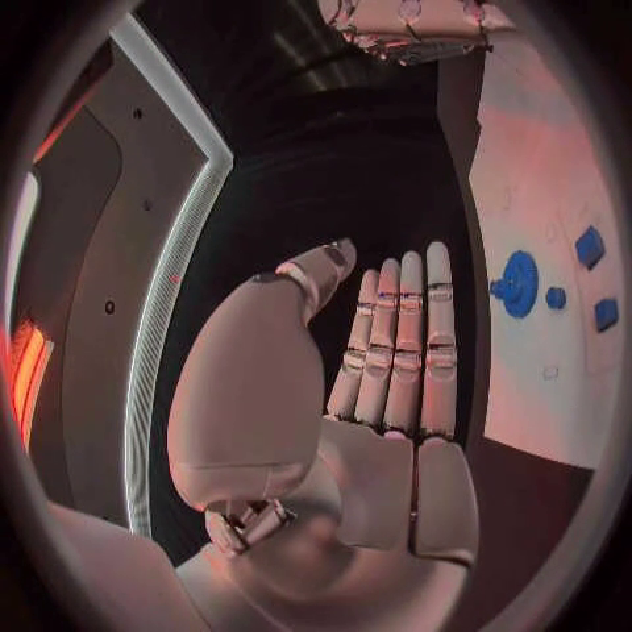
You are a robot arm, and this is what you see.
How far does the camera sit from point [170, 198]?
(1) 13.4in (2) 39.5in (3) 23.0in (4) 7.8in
2
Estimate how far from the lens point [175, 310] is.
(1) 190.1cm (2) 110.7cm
2
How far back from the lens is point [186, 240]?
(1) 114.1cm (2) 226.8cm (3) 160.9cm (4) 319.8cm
1
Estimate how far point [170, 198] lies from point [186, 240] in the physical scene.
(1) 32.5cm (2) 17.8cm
1
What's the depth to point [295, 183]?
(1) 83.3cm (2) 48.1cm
1
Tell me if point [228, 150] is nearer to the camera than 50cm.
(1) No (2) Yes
1
